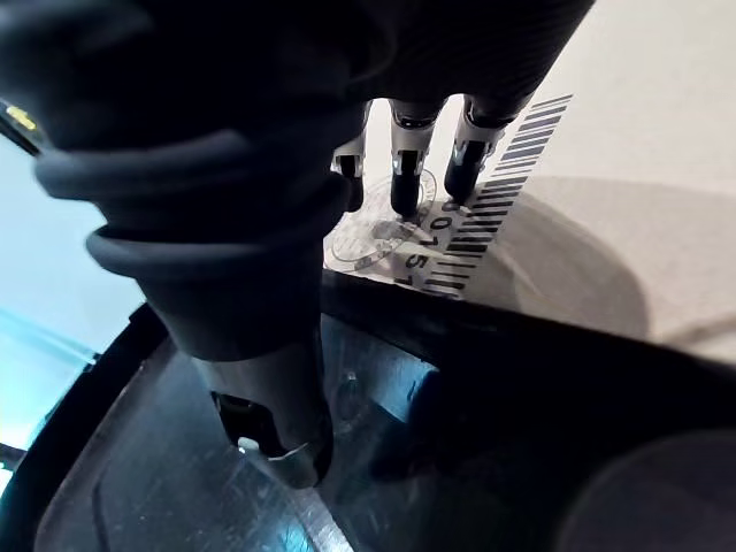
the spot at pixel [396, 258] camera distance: 16 cm
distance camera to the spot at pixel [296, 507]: 12 cm
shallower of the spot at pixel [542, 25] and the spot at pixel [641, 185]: the spot at pixel [542, 25]
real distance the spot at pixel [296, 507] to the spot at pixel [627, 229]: 13 cm
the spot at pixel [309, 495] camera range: 12 cm
